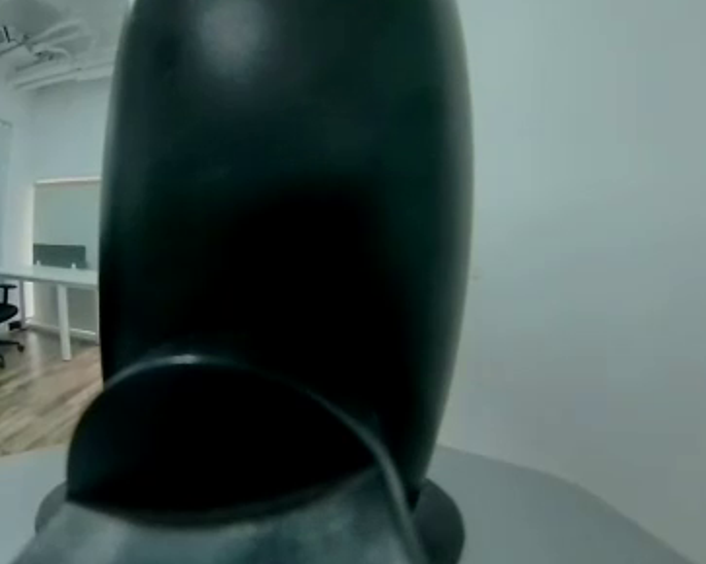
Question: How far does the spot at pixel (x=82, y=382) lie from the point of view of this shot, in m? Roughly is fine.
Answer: Approx. 1.50 m

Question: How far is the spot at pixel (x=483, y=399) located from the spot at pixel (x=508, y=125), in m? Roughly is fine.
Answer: Approx. 0.88 m

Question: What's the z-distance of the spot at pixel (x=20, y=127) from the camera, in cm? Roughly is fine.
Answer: Approx. 157 cm

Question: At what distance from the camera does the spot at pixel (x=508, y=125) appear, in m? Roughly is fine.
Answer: Approx. 0.86 m

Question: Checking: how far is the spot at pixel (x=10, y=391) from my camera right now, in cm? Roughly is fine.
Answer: Approx. 105 cm

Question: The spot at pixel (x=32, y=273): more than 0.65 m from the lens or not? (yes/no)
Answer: Yes

